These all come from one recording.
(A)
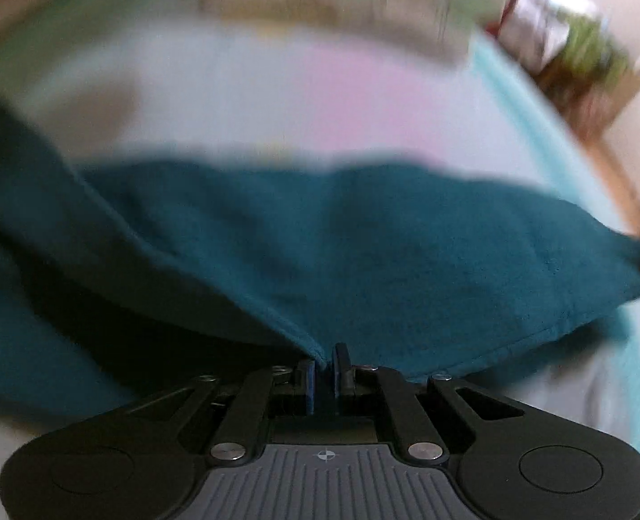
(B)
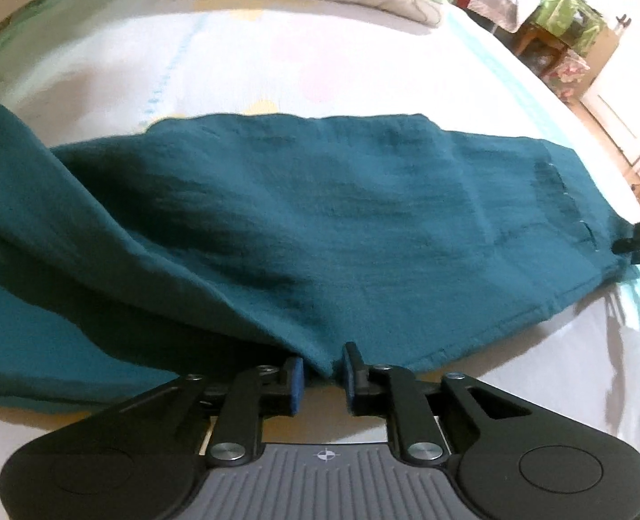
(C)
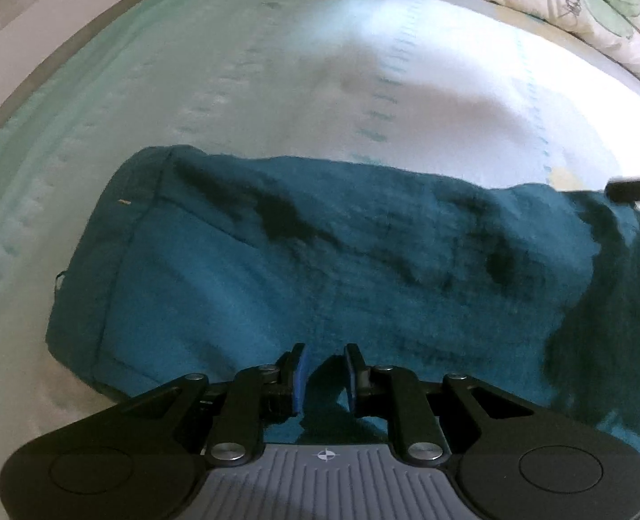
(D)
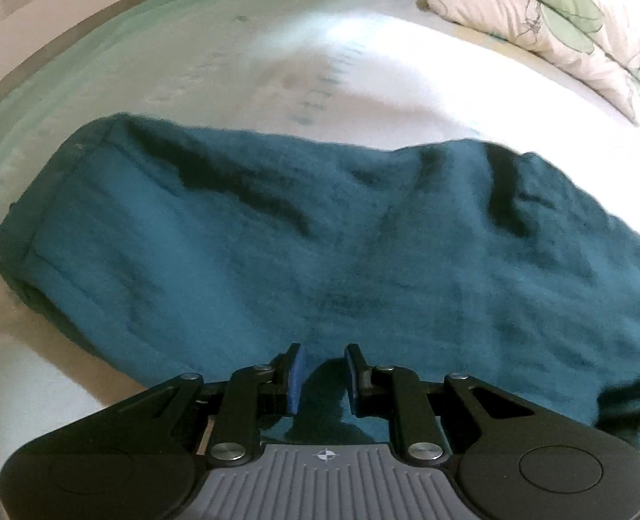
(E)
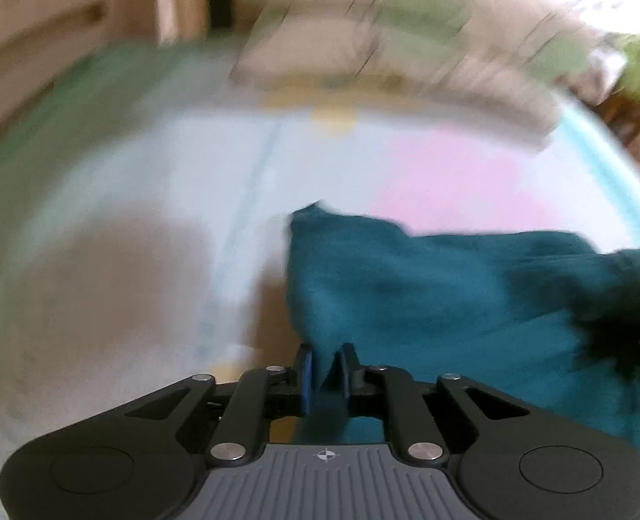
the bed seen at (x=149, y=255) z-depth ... 24.0 centimetres
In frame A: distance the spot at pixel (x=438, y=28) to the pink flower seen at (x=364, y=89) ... 31.6 centimetres
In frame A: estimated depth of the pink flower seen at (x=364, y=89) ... 41.5 centimetres
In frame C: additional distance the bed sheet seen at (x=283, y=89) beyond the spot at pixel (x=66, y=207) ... 5.5 centimetres
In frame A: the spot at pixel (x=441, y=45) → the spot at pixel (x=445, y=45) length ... 0.7 centimetres
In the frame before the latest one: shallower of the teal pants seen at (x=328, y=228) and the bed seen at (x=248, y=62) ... the teal pants
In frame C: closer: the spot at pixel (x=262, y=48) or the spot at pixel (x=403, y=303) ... the spot at pixel (x=403, y=303)
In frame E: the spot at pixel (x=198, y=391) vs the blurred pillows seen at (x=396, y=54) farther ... the blurred pillows seen at (x=396, y=54)
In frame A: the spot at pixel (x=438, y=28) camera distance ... 52.6 centimetres
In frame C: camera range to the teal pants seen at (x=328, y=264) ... 15.2 centimetres
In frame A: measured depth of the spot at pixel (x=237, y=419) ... 7.1 centimetres
